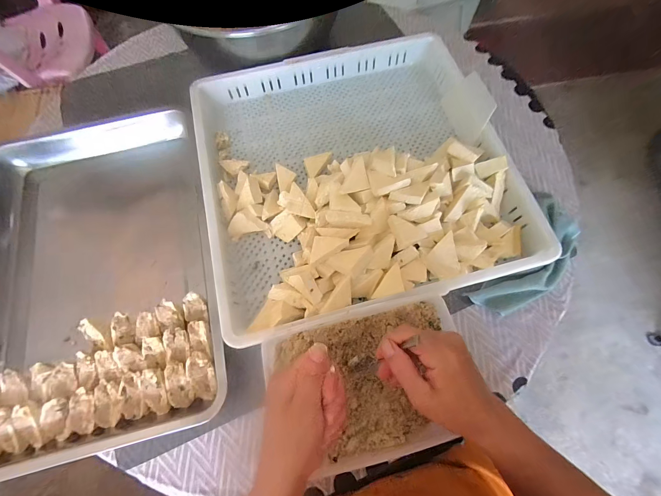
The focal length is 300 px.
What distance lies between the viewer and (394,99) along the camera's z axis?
0.57m

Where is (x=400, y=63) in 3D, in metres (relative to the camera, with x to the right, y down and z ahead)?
(0.138, -0.361, 0.591)

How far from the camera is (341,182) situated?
43.8 centimetres

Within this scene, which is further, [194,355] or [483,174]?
[483,174]

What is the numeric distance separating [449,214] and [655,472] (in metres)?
1.09

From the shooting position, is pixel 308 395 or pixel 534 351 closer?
pixel 308 395

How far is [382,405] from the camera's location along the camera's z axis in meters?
0.34

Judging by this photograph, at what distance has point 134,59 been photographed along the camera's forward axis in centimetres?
62.8

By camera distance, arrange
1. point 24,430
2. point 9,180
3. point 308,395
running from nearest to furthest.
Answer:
1. point 308,395
2. point 24,430
3. point 9,180

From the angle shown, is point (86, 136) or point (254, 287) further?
point (86, 136)

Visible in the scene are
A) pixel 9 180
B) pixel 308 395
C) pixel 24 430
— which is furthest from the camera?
pixel 9 180

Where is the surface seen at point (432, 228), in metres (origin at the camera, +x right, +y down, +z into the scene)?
(0.146, -0.027, 0.430)

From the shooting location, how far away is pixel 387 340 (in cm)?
29.0

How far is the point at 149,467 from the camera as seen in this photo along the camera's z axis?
0.38 metres

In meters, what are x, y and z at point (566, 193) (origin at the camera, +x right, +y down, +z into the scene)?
(0.384, -0.089, 0.491)

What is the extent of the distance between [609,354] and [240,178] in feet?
4.34

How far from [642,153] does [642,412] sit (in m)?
1.00

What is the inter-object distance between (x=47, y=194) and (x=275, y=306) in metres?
0.47

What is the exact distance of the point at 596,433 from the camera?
3.036 feet

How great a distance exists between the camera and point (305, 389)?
264mm

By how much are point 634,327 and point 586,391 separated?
29.0 cm

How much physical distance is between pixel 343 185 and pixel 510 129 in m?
0.35

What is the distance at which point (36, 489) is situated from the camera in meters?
0.96
